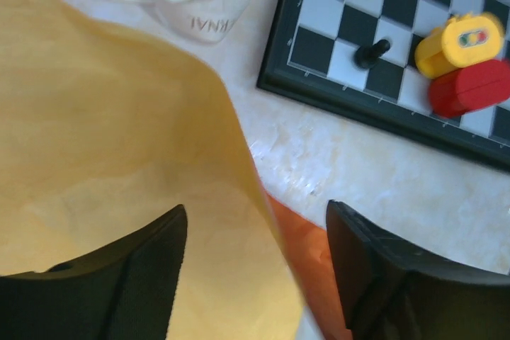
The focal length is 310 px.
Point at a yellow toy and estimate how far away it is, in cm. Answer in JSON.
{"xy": [462, 44], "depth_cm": 25.2}
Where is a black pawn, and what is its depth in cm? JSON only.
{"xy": [368, 53], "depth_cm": 25.7}
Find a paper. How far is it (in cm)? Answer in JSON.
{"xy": [99, 139], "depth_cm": 24.7}
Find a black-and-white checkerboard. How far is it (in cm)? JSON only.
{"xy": [499, 134], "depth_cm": 29.9}
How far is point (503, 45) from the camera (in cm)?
30.5
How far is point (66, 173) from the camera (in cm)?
24.0
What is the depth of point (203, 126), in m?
0.263
